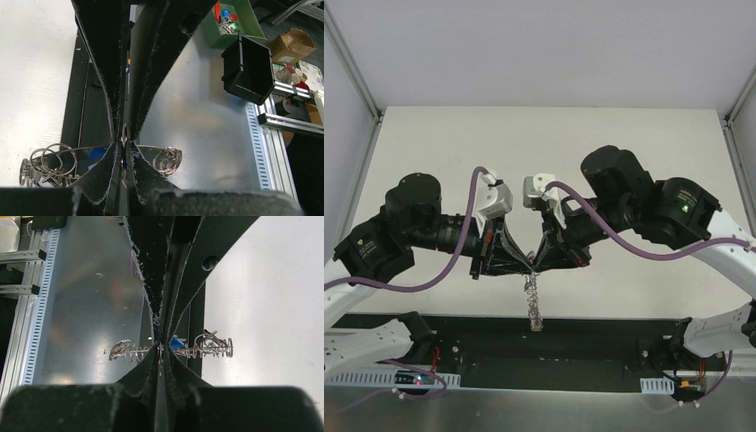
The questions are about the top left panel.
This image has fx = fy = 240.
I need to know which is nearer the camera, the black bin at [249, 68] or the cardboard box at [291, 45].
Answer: The black bin
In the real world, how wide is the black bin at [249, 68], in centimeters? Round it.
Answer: About 16 cm
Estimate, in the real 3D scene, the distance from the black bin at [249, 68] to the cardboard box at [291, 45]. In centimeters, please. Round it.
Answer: About 204 cm
